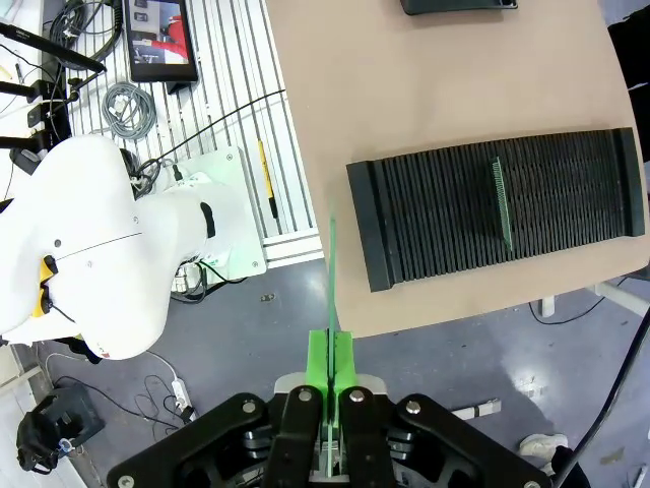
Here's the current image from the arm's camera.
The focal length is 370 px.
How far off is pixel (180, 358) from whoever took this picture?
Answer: ~1643 mm
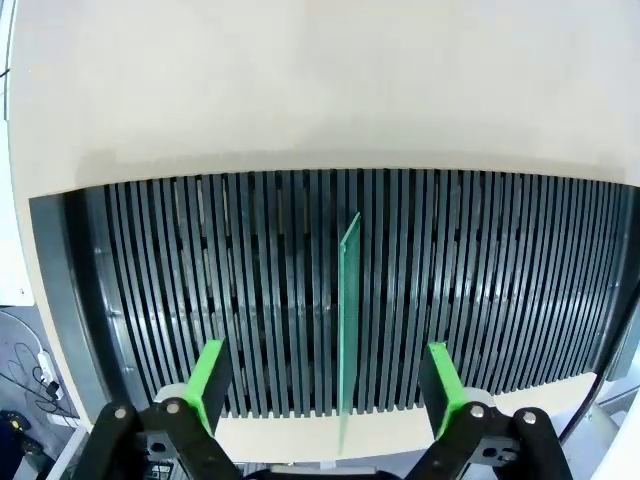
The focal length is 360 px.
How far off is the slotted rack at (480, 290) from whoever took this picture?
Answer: ~231 mm
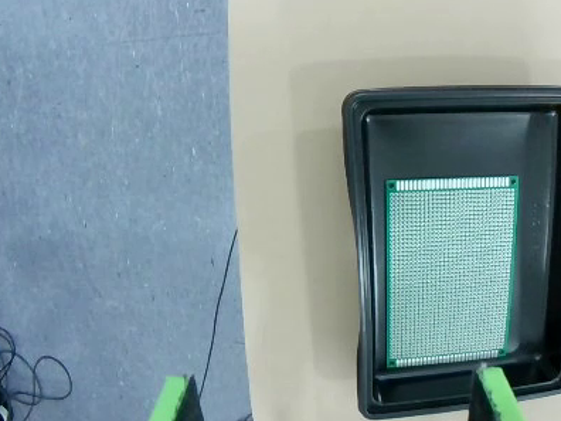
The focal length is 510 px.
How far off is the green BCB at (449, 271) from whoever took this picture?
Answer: ~284 mm
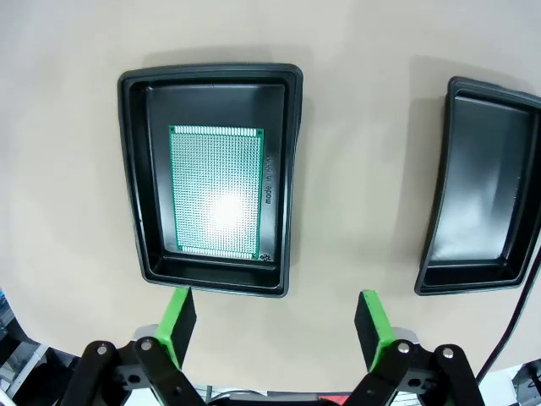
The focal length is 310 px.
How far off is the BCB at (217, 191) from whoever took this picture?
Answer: ~256 mm
